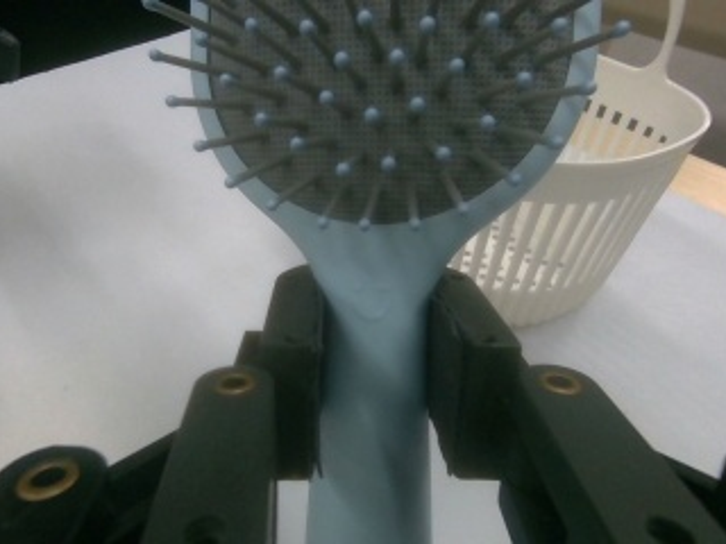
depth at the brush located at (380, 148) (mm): 80
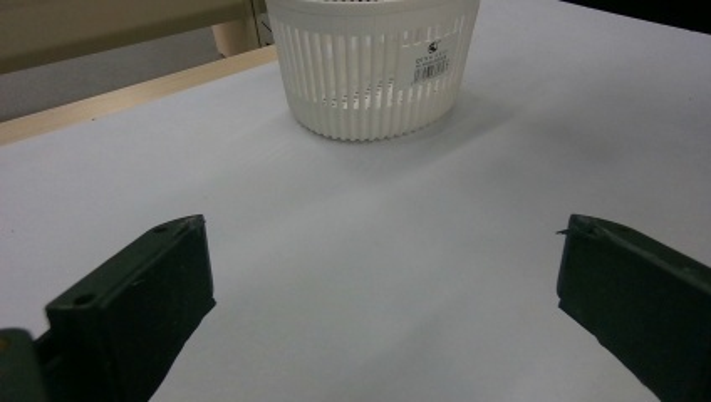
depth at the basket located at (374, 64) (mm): 241
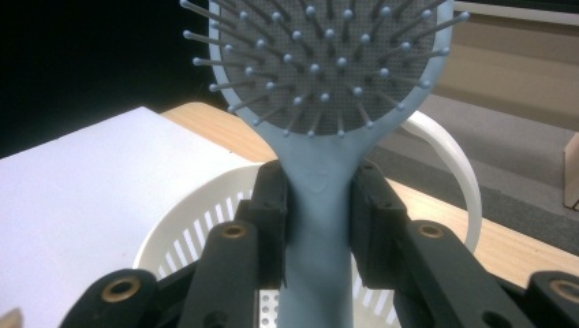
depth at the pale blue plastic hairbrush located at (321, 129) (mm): 86
